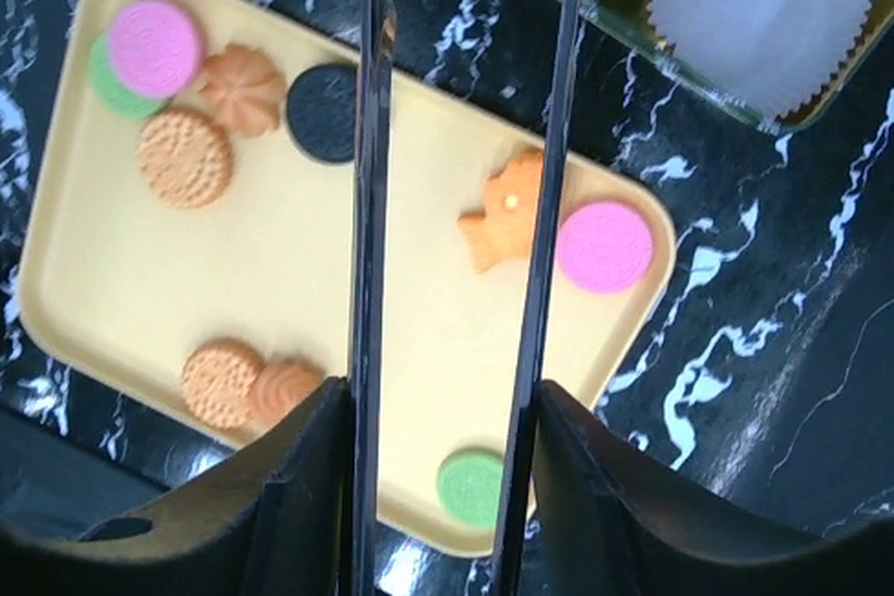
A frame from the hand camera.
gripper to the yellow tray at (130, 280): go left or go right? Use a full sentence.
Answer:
From the hand's current position, the yellow tray at (130, 280) is to the left.
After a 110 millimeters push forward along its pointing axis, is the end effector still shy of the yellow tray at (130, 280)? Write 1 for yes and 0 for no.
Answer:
1
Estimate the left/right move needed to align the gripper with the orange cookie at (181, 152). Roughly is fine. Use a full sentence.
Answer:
The TCP must translate sideways to align with the orange cookie at (181, 152), by 128 millimeters left.
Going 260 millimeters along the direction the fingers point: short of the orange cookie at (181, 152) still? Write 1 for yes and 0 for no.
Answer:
0
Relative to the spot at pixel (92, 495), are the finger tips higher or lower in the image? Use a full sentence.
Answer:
The finger tips are higher in the image.
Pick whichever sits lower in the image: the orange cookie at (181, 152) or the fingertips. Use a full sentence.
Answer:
In the image, the fingertips appear lower than the orange cookie at (181, 152).
